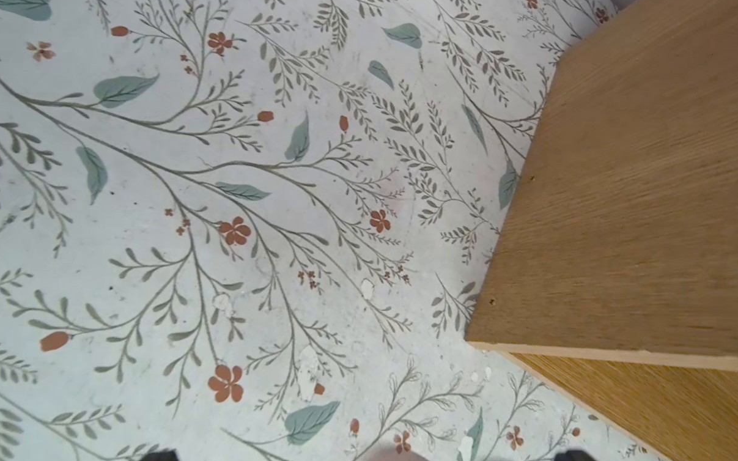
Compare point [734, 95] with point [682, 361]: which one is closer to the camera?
point [682, 361]
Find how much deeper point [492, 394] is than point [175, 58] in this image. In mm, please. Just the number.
36
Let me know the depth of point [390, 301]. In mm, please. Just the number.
255
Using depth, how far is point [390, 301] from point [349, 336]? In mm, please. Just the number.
33
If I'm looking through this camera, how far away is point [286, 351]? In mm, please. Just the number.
226
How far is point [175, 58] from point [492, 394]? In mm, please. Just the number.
271
